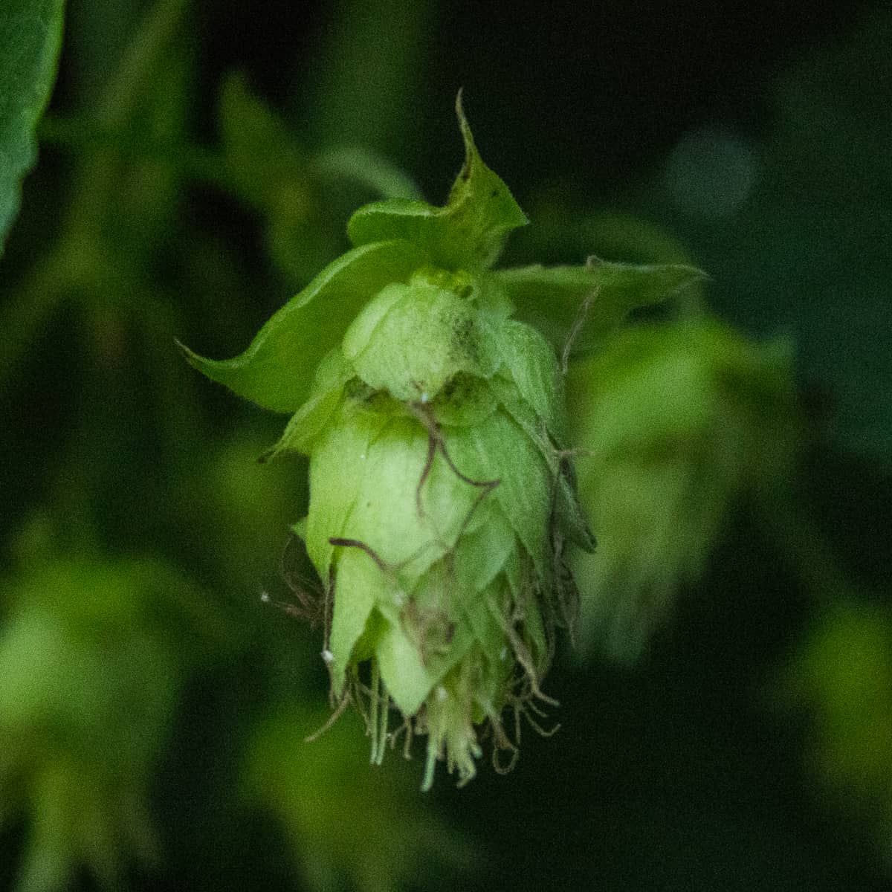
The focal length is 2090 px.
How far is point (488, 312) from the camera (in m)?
0.12
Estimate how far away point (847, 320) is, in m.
0.17
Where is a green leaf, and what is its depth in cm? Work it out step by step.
Position in the image: (308, 327)
Edge pixels: (233, 392), (406, 244)
Apparent size = sqrt((406 - 233)^2 + (392 - 244)^2) = 228 px
Actual size: about 1.3 cm
Distance = focal length * actual size / apparent size = 2090 * 1.3 / 228 = 11.9 cm
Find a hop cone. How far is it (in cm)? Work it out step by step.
Position in the image: (438, 458)
Edge pixels: (427, 784), (459, 104)
Apparent size = sqrt((459 - 427)^2 + (784 - 104)^2) = 681 px
Actual size: about 3.8 cm
Distance = focal length * actual size / apparent size = 2090 * 3.8 / 681 = 11.7 cm
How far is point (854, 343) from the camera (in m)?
0.16
